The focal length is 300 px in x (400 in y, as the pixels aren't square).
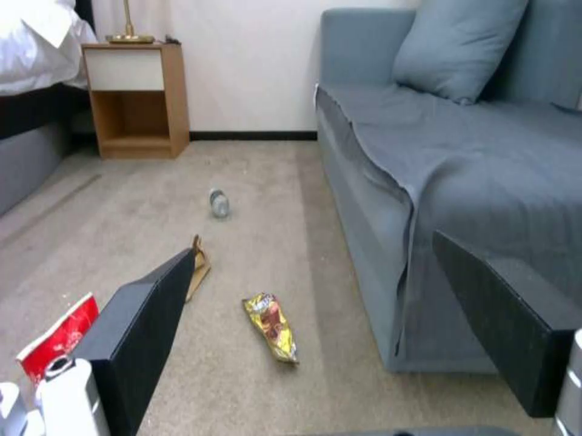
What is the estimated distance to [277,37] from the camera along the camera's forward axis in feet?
5.742

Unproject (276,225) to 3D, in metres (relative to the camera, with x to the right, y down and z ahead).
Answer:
(-0.050, 0.029, 1.042)

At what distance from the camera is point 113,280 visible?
2.611 ft

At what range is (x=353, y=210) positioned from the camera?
0.728 m

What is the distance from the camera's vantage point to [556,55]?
927mm

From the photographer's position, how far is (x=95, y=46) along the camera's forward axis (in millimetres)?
1426

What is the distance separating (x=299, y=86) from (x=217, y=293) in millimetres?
1330

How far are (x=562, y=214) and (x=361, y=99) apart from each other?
716 millimetres

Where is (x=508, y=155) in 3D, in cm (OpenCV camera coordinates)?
(39.4, -8.0, 53.5)

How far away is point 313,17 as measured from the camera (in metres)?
1.721

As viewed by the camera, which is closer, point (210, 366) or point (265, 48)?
point (210, 366)

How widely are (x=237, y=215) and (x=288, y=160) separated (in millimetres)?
589

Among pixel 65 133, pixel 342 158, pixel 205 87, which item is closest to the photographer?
pixel 342 158

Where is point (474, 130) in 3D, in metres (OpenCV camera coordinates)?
(0.427, -0.146, 0.685)

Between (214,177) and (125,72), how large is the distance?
61.2cm

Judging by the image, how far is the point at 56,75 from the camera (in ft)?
4.236

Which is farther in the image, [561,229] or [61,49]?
[61,49]

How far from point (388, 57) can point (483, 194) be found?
54.00 inches

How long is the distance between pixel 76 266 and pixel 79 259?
0.031 metres

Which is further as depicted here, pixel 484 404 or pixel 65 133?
pixel 65 133

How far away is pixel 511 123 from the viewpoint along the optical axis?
752 mm

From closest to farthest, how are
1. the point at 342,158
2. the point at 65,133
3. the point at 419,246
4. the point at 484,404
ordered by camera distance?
the point at 419,246 → the point at 484,404 → the point at 342,158 → the point at 65,133

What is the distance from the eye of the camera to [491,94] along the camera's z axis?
1159 mm
